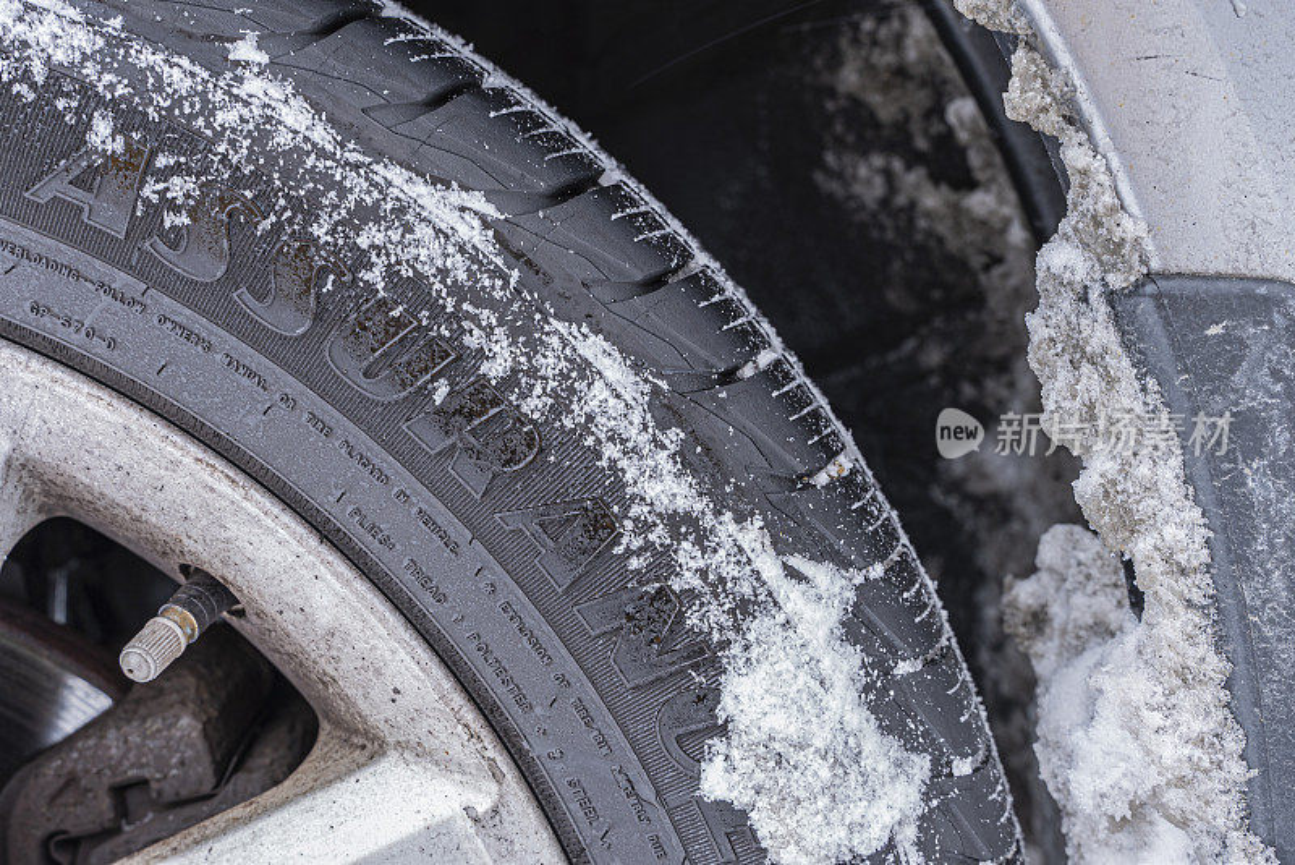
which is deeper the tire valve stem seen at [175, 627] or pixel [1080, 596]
pixel [1080, 596]
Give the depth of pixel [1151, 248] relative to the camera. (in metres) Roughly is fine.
0.33 m
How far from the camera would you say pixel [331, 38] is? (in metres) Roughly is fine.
0.32 m
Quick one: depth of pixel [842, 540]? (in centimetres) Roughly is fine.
34 cm
